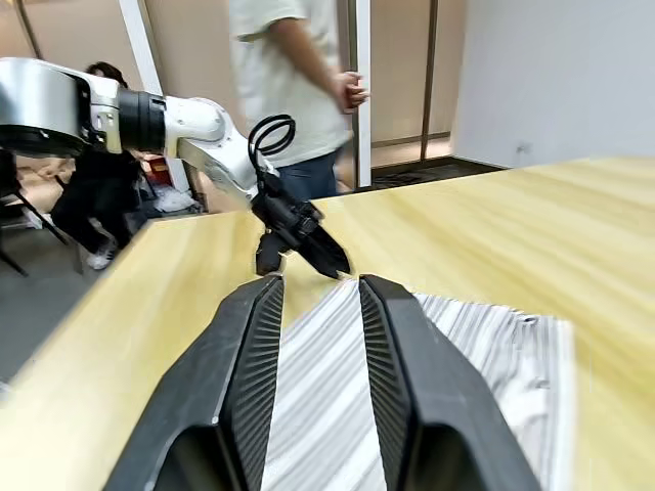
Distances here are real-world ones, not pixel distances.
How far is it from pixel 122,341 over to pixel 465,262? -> The 3D distance between pixel 122,341 and pixel 465,262 comes to 0.408 m.
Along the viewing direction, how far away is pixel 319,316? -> Pixel 319,316 is at a depth of 0.326 m.
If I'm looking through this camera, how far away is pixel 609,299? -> The photo places pixel 609,299 at a depth of 0.313 m.
